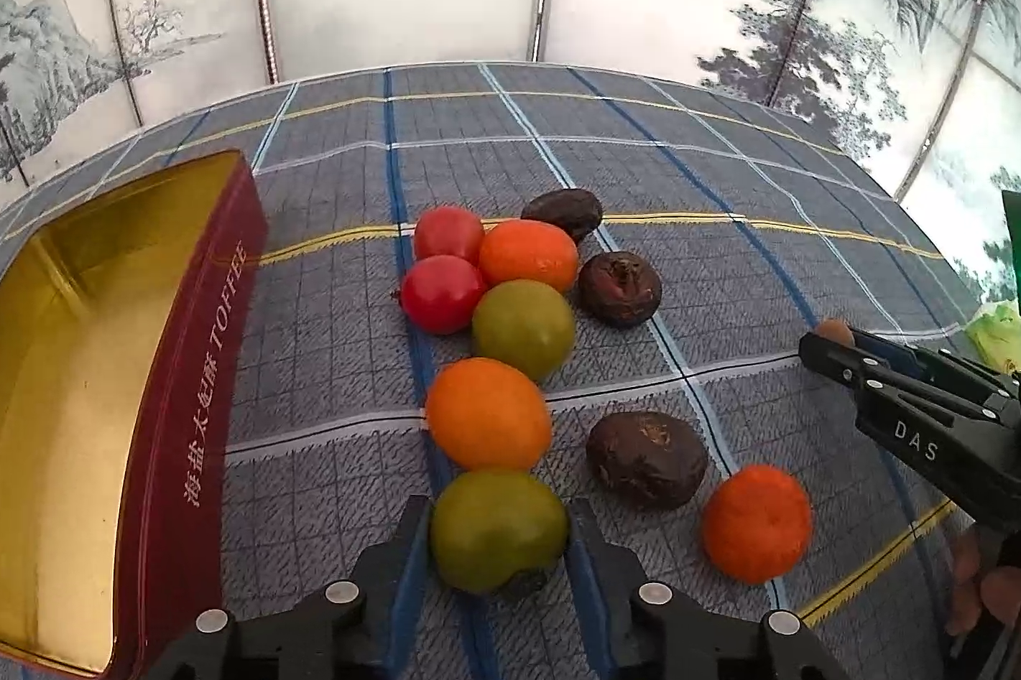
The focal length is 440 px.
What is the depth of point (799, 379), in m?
0.176
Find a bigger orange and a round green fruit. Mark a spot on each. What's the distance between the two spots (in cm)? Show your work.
Bigger orange: at (488, 415), depth ≈ 12.3 cm
Round green fruit: at (496, 522), depth ≈ 10.5 cm
Offset in the image plane ≈ 2.6 cm
Depth offset = 12.3 - 10.5 = 1.8 cm
Straight-line distance = sqrt(offset in the image plane^2 + depth offset^2) = sqrt(2.6^2 + 1.8^2) = 3.2 cm
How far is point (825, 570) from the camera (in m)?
0.126
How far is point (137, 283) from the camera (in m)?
0.182
